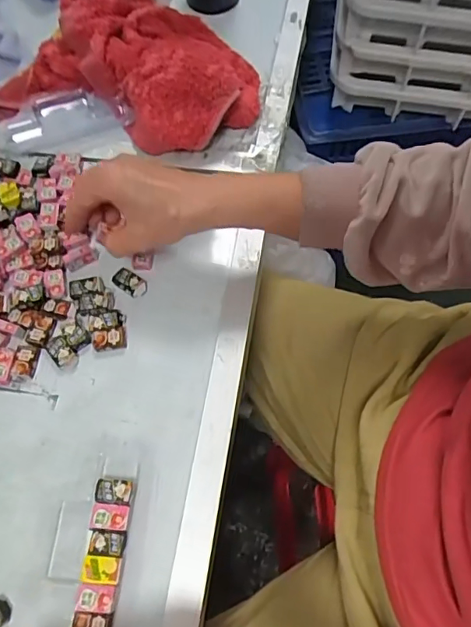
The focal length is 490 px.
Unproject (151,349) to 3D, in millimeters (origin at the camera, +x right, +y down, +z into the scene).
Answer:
(-70, 31, 413)

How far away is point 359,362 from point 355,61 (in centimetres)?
48.9

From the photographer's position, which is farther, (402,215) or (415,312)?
(415,312)

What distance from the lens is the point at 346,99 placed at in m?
0.792

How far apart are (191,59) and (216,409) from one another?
0.327 metres

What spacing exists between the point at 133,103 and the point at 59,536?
39.0 cm

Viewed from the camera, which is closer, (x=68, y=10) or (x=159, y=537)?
(x=159, y=537)

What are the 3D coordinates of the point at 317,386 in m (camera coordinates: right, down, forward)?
(0.081, 0.072, 0.481)

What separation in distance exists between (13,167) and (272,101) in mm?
264

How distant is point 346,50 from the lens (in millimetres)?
707

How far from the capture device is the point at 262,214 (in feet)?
1.213

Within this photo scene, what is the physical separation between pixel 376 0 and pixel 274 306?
435 millimetres

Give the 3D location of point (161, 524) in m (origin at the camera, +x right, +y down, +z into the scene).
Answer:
(-0.053, 0.153, 0.352)

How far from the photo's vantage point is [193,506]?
0.358m

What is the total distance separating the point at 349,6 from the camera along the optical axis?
2.164 ft

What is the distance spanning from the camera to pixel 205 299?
17.27 inches

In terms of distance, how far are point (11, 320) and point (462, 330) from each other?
0.393 metres

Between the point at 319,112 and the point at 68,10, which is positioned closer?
the point at 68,10

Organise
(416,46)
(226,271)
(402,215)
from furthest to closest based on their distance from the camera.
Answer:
(416,46) > (226,271) > (402,215)

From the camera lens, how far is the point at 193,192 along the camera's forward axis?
365mm

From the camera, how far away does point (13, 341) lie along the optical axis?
1.366 ft

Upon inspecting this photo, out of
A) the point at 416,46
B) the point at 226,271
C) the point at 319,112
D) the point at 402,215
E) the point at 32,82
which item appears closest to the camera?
the point at 402,215

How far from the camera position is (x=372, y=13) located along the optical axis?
2.170 ft
